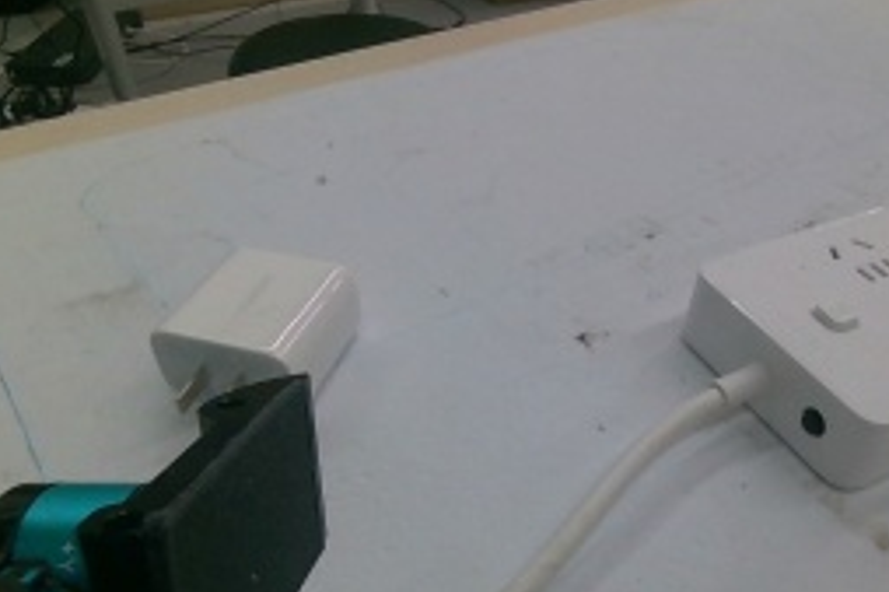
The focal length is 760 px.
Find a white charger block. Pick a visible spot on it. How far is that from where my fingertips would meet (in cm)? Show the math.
Where the fingertips would meet: at (607, 460), depth ≈ 11.4 cm
White charger block: at (260, 327), depth ≈ 22.7 cm
Forward = object depth − fingertip depth = 22.7 − 11.4 = 11.3 cm
Right of the fingertips ≈ -9.4 cm
Down from the fingertips ≈ -3.2 cm
Total distance = √(forward² + right² + down²) = √(11.3² + (-9.4)² + (-3.2)²) = 15.0 cm
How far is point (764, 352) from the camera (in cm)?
23.6
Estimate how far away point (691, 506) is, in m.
0.222
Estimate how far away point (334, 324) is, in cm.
24.6
